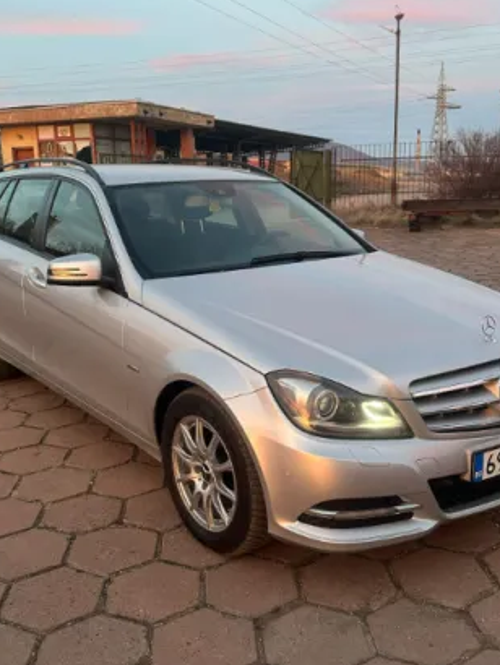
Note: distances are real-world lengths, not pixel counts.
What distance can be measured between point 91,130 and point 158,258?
949 inches

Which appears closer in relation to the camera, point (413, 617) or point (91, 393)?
point (413, 617)

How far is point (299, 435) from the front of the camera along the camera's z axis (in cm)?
225

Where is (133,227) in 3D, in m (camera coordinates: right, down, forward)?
(-0.56, -0.50, 3.29)

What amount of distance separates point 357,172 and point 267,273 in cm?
1789

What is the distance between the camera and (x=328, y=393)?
2.28m

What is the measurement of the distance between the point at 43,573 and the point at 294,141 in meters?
41.3

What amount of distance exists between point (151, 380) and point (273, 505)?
78 centimetres

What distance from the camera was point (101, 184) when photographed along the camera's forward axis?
11.6 feet

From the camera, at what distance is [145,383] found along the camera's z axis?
2854 millimetres

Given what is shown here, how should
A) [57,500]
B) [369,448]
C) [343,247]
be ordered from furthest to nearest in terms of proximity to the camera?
[343,247] → [57,500] → [369,448]

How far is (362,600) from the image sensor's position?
242 centimetres

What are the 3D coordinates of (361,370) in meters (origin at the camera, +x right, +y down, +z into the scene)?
(0.38, 0.13, 2.32)

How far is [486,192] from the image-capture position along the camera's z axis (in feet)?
53.0

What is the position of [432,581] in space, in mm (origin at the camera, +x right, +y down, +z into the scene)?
(683, 931, 2511)

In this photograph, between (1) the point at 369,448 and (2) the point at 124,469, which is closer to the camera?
(1) the point at 369,448

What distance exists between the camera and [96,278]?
3019 millimetres

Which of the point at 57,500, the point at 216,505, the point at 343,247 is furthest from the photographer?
the point at 343,247

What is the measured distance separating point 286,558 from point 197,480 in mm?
468

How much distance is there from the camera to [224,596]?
245cm

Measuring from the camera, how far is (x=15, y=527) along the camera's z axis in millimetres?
2944

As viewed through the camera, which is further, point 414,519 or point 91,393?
point 91,393

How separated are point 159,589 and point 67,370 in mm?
1408
